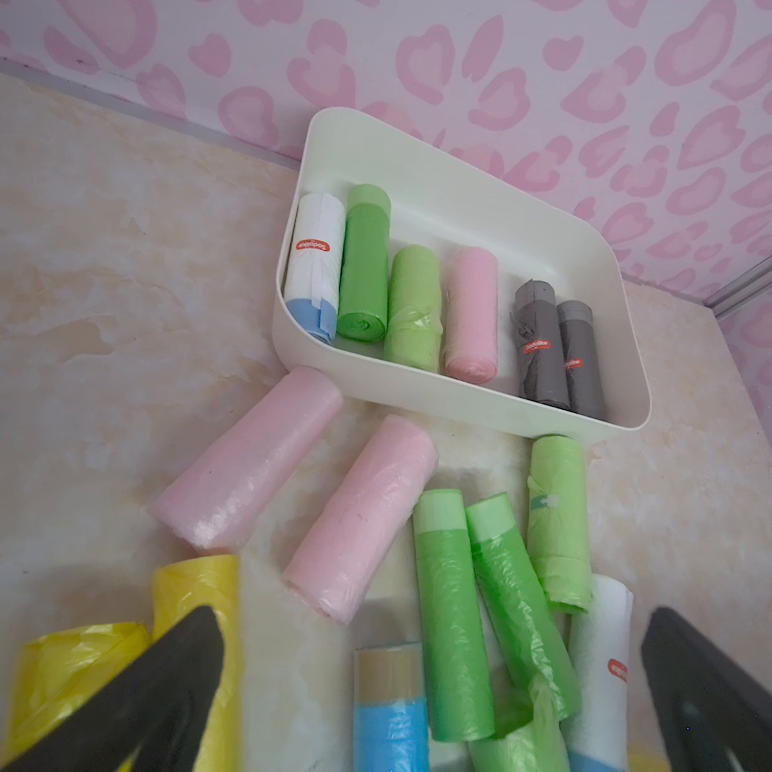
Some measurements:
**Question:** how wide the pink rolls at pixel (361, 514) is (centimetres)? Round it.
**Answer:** approx. 5 centimetres

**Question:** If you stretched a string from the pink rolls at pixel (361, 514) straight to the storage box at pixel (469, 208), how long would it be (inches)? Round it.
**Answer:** approx. 14 inches

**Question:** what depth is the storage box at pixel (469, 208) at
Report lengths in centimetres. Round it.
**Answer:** approx. 49 centimetres

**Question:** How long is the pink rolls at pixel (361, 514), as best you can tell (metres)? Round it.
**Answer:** approx. 0.13 metres

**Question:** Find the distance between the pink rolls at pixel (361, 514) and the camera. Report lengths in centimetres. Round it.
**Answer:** approx. 28 centimetres

